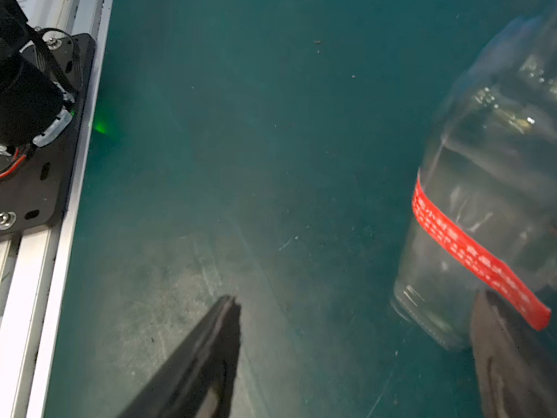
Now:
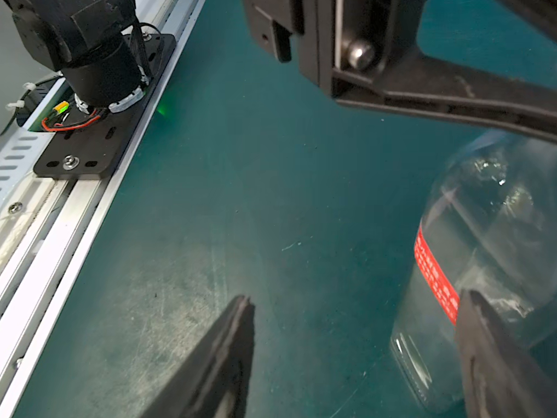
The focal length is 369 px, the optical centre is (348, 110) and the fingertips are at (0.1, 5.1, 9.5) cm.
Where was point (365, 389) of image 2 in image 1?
[401, 368]
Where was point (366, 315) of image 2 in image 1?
[384, 293]
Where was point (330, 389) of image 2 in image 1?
[366, 380]
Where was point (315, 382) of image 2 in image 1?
[348, 378]
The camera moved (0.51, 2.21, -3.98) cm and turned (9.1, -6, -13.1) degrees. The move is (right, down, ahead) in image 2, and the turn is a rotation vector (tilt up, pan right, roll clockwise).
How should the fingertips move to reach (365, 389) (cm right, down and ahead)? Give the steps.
Same point in image 1: (401, 368)
Lens distortion: small
Corrected for the turn = (401, 368) rotated by (-9.1, 6, 13.1) degrees = (374, 483)
Shift in y = 483 − 389 = 94 px
Pixels from centre = 483 − 110 = 373 px
Depth = (focal length × move down − pixels from centre × move ahead) / shift = (369 × 2.21 − 373 × (-3.98)) / 94 = (815.49 − (-1484.54)) / 94 = 2300.03 / 94 = 24.5 cm
Right of the camera ≈ 1.2 cm
Down from the camera ≈ 17.3 cm
From the fingertips = (right, down, depth) − fingertips = (1.2, 17.3, 24.5) − (0.1, 5.1, 9.5) = (1.1, 12.2, 15.0) cm
If I closed now, would that point be between the fingertips? no
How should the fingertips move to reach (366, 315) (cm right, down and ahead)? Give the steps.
Same point in image 1: (384, 293)
Lens distortion: small
Corrected for the turn = (384, 293) rotated by (-9.1, 6, 13.1) degrees = (374, 384)
Shift in y = 384 − 315 = 69 px
Pixels from centre = 384 − 110 = 274 px
Depth = (focal length × move down − pixels from centre × move ahead) / shift = (369 × 2.21 − 274 × (-3.98)) / 69 = (815.49 − (-1090.52)) / 69 = 1906.01 / 69 = 27.6 cm
Right of the camera ≈ 1.3 cm
Down from the camera ≈ 14.4 cm
From the fingertips = (right, down, depth) − fingertips = (1.3, 14.4, 27.6) − (0.1, 5.1, 9.5) = (1.2, 9.3, 18.1) cm
If I closed now, would that point be between the fingertips? no
